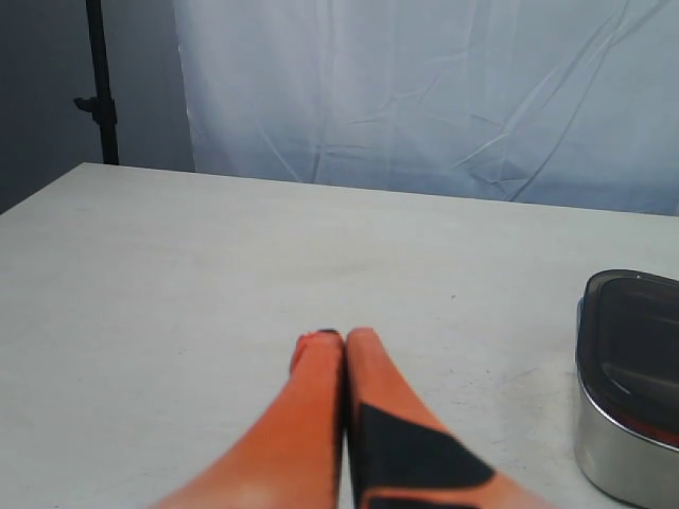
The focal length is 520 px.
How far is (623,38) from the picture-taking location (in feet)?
2.089

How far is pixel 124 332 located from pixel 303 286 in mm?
154

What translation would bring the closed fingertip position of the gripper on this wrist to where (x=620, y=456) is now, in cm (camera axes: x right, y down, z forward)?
(14.8, 8.8, 16.0)

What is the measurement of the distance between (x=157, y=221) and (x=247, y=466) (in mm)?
543

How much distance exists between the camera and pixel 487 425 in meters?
0.353

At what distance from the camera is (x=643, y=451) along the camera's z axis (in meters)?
0.267

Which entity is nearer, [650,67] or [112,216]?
[112,216]

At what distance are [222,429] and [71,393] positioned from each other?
0.358 ft

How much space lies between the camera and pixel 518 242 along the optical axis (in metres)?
0.577

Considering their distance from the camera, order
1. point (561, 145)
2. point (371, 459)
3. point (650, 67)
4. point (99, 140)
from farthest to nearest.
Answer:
point (99, 140) → point (561, 145) → point (650, 67) → point (371, 459)

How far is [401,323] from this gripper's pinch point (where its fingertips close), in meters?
0.328

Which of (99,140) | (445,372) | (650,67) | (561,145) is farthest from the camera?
(99,140)

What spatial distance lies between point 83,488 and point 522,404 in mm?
284

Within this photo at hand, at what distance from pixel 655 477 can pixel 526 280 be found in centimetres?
25.3

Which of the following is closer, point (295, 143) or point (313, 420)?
point (313, 420)

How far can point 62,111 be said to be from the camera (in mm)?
858

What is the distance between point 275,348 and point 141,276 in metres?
0.160

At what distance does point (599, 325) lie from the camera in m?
0.351

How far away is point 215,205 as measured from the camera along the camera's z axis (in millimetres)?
615

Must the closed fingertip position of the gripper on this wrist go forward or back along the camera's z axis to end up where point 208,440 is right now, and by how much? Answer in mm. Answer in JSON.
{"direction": "forward", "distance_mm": 211}

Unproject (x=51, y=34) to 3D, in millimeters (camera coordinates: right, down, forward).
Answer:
(-434, -297, 800)

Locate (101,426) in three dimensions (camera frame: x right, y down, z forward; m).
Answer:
(-0.150, 0.125, 0.335)

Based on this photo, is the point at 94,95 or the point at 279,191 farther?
the point at 94,95

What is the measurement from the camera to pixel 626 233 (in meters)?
0.610

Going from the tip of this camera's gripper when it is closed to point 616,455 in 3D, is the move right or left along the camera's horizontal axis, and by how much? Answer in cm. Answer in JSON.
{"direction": "right", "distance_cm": 14.7}

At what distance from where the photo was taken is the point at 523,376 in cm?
39.5

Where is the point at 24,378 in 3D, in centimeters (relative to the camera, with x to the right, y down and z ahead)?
(-21.8, 10.3, 36.8)
